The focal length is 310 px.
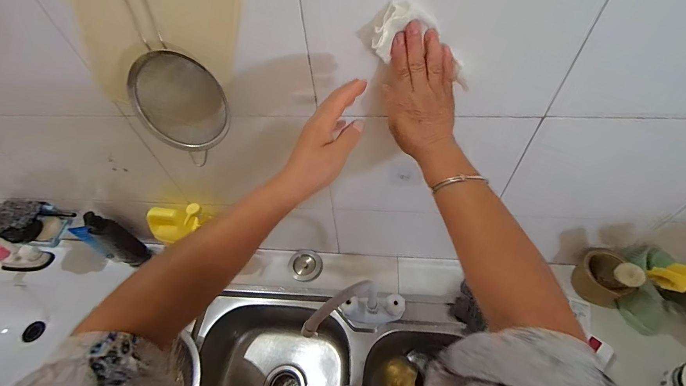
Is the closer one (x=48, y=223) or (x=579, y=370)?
(x=579, y=370)

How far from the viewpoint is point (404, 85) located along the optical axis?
1.277ft

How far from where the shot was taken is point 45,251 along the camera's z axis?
881 mm

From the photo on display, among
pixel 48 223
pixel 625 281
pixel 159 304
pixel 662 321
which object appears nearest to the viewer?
pixel 159 304

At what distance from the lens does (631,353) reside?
2.209 feet

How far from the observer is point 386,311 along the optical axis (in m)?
0.704

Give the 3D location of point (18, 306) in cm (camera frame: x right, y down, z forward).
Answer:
(-89.9, 31.5, 86.8)

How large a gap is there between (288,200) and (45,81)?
1.040 m

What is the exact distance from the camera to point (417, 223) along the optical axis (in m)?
0.860

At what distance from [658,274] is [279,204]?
0.699 meters

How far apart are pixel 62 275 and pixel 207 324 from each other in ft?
1.661

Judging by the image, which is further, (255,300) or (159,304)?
(255,300)

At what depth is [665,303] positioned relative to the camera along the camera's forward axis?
63.8cm

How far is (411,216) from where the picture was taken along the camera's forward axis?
0.860 meters

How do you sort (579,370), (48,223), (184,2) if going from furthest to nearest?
(48,223) → (184,2) → (579,370)

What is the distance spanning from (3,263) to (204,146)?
35.00 inches

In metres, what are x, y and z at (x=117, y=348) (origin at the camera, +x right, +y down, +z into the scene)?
(-0.197, 0.135, 0.274)

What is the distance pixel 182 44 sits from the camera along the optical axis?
16.16 inches

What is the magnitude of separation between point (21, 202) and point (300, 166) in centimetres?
83.6

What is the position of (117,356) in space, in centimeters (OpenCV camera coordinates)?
(-19.4, 14.1, 27.0)

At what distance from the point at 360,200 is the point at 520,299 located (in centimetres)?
55.8

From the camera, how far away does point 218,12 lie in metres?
0.414

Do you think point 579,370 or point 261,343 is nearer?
point 579,370
